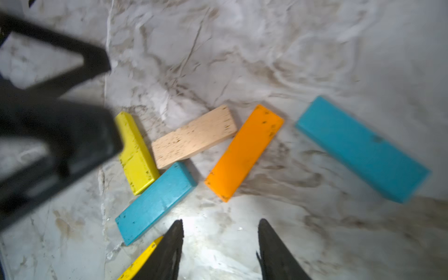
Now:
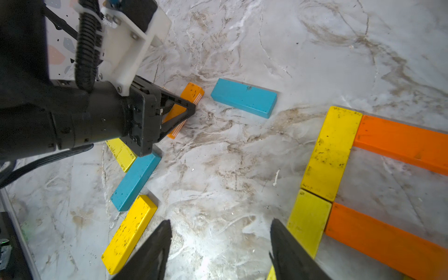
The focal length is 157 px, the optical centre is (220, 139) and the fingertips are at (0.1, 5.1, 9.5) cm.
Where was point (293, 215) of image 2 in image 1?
out of view
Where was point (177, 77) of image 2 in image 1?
[234, 58]
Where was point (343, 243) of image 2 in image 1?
out of view
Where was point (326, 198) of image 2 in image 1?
out of view
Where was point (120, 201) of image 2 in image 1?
[130, 232]
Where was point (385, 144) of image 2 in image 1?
out of view
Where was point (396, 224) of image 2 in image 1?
out of view
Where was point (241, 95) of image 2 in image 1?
[361, 149]
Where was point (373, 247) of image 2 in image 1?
out of view
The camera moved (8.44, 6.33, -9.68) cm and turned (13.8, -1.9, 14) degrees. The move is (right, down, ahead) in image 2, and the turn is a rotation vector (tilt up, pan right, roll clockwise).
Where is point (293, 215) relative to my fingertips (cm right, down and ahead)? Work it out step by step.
Match in image 1: out of view, so can't triangulate
Depth by eye ≈ 15.3 cm
Right of the camera ≈ 7.1 cm
Down from the camera ≈ 6.9 cm
Offset = (right, down, depth) - fingertips = (7.1, 6.9, 15.3) - (0.1, 5.1, 9.5) = (7.0, 1.8, 5.8) cm
Would the fingertips close on that exact spot? no
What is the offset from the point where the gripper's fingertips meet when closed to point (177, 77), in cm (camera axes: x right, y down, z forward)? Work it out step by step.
Match in image 1: (234, 58)
Lens distortion: small
Corrected for the turn = (234, 58) rotated by (-13.8, 1.9, -14) degrees = (224, 99)
Disparity in x = 224 - 177 = 47 px
Pixels from centre = 224 - 220 = 4 px
Depth = (focal length * move right - pixels from centre * move ahead) / disparity = (157 * 8.44 - 4 * (-9.68)) / 47 = (1325.08 - (-38.72)) / 47 = 1363.8 / 47 = 29.0 cm
Right of the camera ≈ -7.9 cm
Down from the camera ≈ -10.7 cm
Offset = (right, down, depth) - fingertips = (-7.9, -10.7, 29.0) - (0.1, 5.1, 9.5) = (-8.0, -15.8, 19.5) cm
Would the fingertips close on that exact spot? no
